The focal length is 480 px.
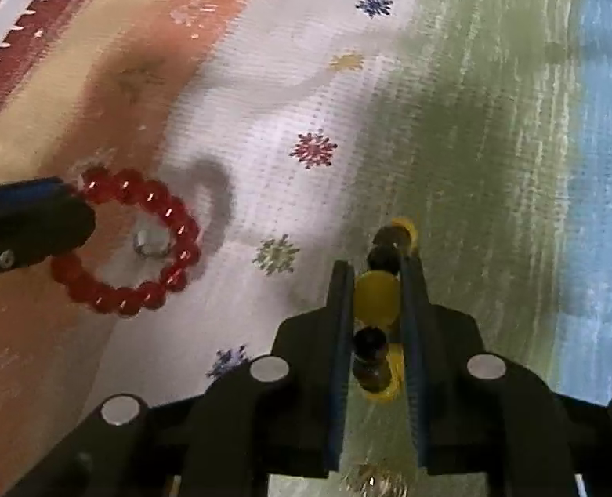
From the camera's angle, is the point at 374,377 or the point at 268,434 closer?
the point at 268,434

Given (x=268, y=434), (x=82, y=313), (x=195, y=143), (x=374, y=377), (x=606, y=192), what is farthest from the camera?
(x=195, y=143)

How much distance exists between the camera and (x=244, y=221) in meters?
0.238

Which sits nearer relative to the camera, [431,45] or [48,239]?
[48,239]

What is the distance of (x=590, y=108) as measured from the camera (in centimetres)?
21.8

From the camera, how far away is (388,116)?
0.799 ft

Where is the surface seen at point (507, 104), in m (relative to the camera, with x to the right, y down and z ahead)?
(0.106, -0.075, 0.231)

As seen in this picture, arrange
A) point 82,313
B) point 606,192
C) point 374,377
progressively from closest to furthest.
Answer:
1. point 374,377
2. point 606,192
3. point 82,313

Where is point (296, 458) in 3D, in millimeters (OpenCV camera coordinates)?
(-3, 34, 74)

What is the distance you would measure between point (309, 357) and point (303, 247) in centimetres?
13.7

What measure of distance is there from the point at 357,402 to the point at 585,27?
254 mm

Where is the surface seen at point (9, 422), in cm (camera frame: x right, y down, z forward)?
(-16.3, 10.2, 21.5)

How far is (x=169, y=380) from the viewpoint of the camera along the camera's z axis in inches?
8.46

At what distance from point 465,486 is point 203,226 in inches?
6.78

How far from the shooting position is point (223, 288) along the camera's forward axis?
22.7 cm

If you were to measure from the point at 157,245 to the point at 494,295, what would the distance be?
16.6 cm

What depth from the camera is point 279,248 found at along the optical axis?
0.752ft

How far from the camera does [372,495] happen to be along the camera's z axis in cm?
17.9

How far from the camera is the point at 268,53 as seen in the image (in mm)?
276

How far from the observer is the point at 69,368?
0.737ft

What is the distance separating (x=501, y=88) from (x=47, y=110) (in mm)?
305

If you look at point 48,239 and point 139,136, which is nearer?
point 48,239

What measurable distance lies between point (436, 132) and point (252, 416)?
196mm
